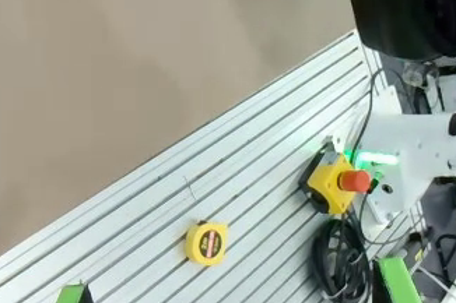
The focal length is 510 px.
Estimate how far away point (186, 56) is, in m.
0.524
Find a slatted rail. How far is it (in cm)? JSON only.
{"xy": [196, 286], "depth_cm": 70.3}
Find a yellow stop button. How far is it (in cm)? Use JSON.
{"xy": [333, 180], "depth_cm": 80.7}
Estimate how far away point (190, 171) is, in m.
0.699
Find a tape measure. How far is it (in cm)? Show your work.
Position in the image: (204, 240)
Edges: (205, 222), (205, 265)
Span in pixels = 265 − 222 = 43 px
True span ≈ 6.0 cm
Distance = focal length × true span ÷ span in pixels = 510 × 6.0 ÷ 43 = 71.2 cm
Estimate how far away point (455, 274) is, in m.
2.946
